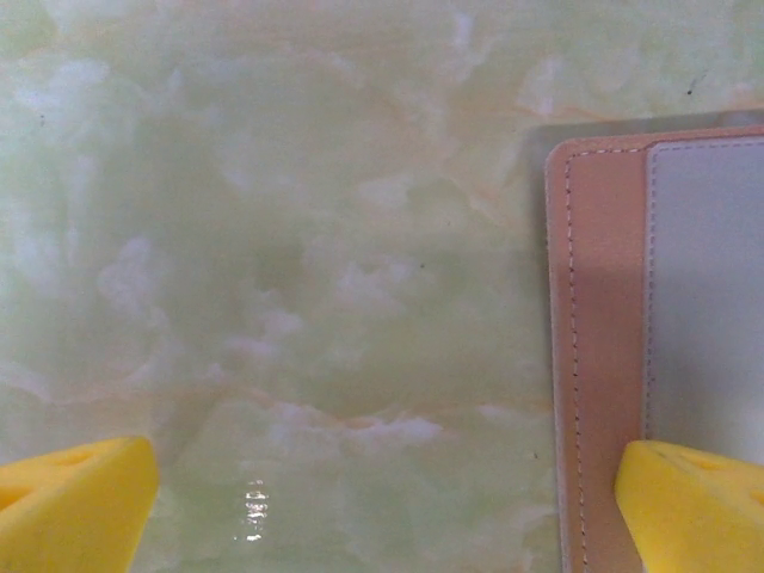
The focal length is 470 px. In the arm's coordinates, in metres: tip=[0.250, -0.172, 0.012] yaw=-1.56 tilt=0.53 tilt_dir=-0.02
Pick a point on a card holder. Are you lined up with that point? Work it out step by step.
Card holder: pixel (657, 241)
Where the gripper would land: (387, 431)
Offset right in the image: about 0.052 m
Offset up in the image: about 0.038 m
Image right, in the arm's axes = (cos(yaw), sin(yaw)) = (cos(-1.56), sin(-1.56)) = (0.011, -1.000)
Image up, in the arm's axes = (-sin(yaw), cos(yaw)) = (1.000, 0.011)
Move = offset right * image right + offset up * image up = 0.052 * (0.011, -1.000) + 0.038 * (1.000, 0.011) = (0.039, -0.052) m
Target = tip + move = (0.250, -0.172) + (0.039, -0.052) = (0.289, -0.224) m
Length of the move = sqrt(0.039^2 + (-0.052)^2) = 0.065 m
Lined up (within 0.02 m)? 0.065 >= 0.02, so no
